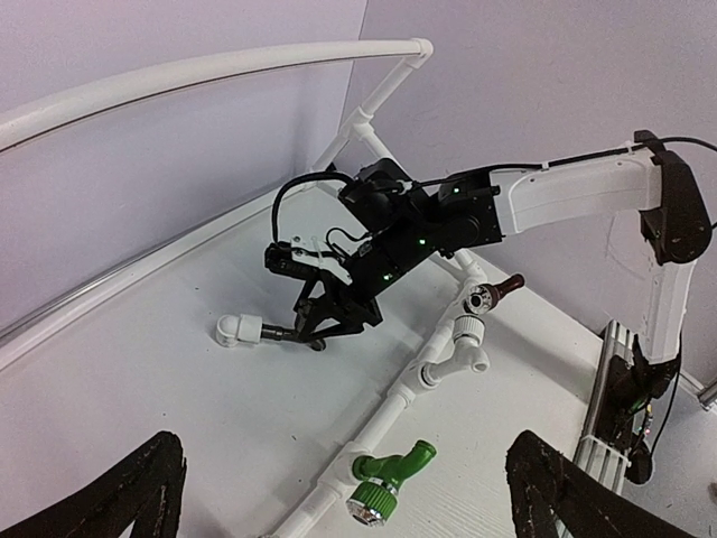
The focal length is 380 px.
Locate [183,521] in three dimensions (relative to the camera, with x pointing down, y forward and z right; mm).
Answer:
(274, 313, -175)

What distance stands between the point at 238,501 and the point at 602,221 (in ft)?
2.370

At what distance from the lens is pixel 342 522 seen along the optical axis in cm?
34.9

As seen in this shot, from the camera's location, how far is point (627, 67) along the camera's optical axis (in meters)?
0.451

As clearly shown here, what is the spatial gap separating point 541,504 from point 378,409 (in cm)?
39.0

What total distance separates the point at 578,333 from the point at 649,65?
1.665 ft

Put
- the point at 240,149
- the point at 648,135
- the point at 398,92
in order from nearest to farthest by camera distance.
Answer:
the point at 648,135
the point at 240,149
the point at 398,92

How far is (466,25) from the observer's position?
591mm

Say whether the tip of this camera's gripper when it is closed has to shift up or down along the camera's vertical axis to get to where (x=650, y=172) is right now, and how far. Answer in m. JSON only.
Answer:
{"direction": "up", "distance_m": 0.137}

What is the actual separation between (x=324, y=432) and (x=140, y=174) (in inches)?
18.18

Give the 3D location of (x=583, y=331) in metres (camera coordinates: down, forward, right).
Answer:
(0.136, 0.652, 0.465)

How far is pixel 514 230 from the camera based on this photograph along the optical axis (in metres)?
0.359

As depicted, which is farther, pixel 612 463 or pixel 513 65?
pixel 513 65

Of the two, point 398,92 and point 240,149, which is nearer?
point 240,149

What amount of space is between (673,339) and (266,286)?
2.008ft

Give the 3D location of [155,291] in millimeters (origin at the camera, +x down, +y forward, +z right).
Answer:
(45, 530, -295)

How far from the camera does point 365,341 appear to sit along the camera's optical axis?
21.55 inches

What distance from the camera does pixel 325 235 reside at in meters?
0.709

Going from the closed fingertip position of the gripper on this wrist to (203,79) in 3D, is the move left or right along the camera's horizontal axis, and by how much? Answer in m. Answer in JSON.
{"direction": "left", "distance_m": 0.112}

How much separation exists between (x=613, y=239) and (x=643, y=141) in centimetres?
35.2

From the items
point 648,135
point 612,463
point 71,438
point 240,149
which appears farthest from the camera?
point 240,149

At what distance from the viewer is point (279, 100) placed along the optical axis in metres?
0.679

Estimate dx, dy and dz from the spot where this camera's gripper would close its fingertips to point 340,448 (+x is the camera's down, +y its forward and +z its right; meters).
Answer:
(0.171, 0.326, -0.010)

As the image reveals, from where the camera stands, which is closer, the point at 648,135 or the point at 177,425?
the point at 648,135

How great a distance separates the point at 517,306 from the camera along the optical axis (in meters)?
0.667

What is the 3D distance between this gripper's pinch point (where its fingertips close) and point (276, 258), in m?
0.319

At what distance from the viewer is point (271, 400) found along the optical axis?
448 millimetres
